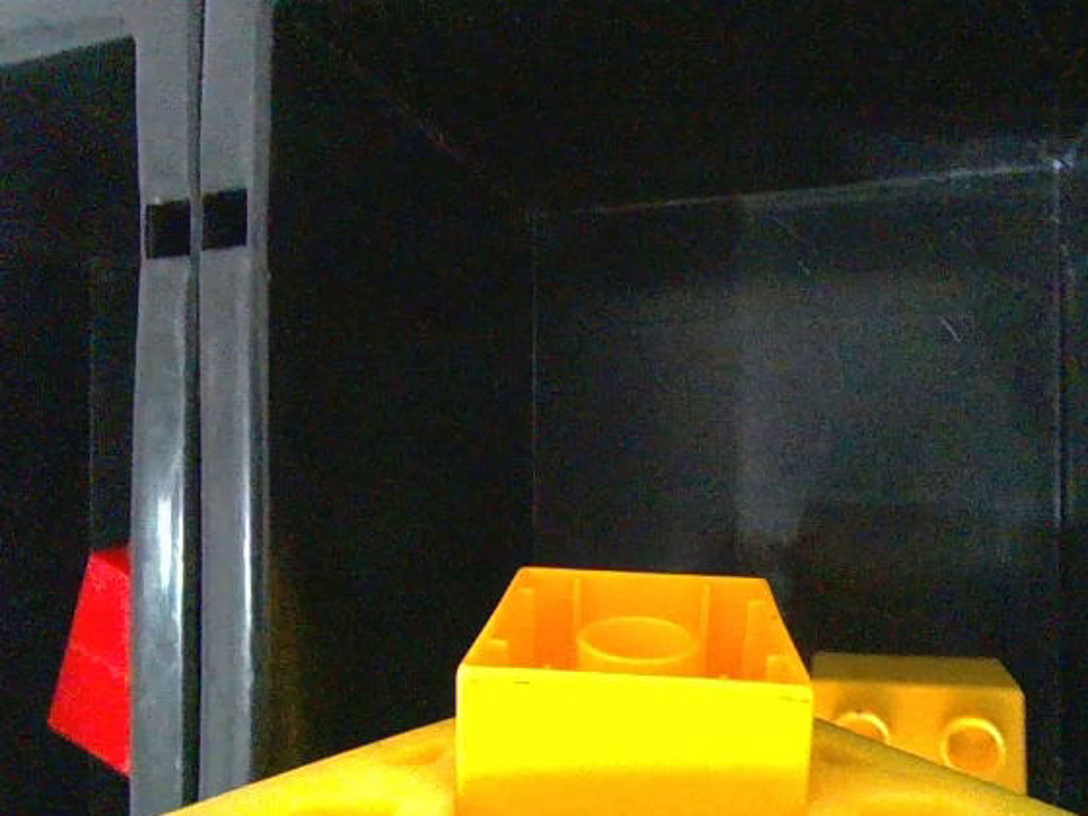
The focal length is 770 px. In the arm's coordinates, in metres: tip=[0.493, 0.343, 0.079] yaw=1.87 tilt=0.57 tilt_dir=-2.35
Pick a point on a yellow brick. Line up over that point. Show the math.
Yellow brick: pixel (631, 739)
Going straight down, the gripper lands at: (627, 755)
Error right in the picture: about 0.008 m
Error up in the picture: about 0.010 m
Picture right, in the arm's axes = (cos(yaw), sin(yaw)) = (cos(1.87), sin(1.87)) = (-0.295, 0.956)
Picture up, in the arm's axes = (-sin(yaw), cos(yaw)) = (-0.956, -0.295)
Move = error right * picture right + error up * picture up = 0.008 * (-0.295, 0.956) + 0.010 * (-0.956, -0.295) = (-0.012, 0.005) m
Target = tip + move = (0.493, 0.343) + (-0.012, 0.005) = (0.481, 0.348) m
Length of the move = sqrt((-0.012)^2 + 0.005^2) = 0.013 m
Lined up before moving (within 0.02 m)? 0.013 < 0.02, so yes
